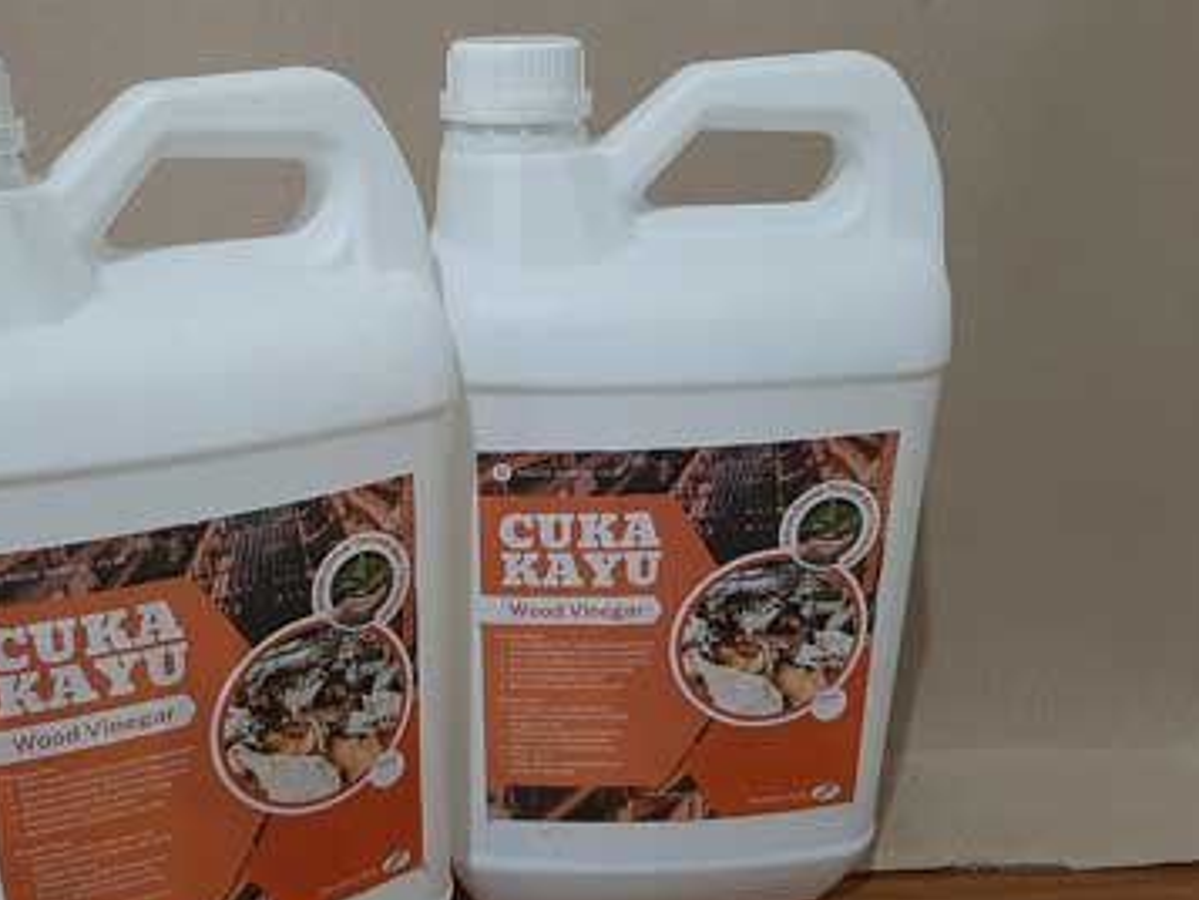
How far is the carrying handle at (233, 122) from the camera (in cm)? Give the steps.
Edge pixels: (44, 181), (420, 198)
Actual size: about 11.7 cm
Apparent size = sqrt((420 - 44)^2 + (198 - 181)^2) = 376 px
Focal length: about 1260 px
Depth = focal length * actual size / apparent size = 1260 * 11.7 / 376 = 39.2 cm
